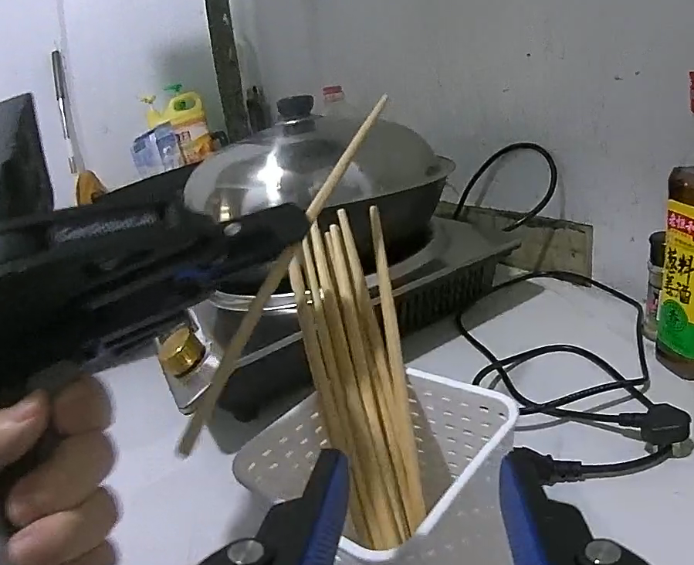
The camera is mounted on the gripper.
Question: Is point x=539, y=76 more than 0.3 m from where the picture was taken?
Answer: Yes.

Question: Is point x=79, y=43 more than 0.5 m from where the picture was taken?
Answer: Yes.

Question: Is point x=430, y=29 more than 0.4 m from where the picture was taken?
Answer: Yes.

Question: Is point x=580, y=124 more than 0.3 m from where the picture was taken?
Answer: Yes.

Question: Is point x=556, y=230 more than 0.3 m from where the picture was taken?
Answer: Yes.

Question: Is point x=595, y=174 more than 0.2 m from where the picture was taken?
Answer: Yes.

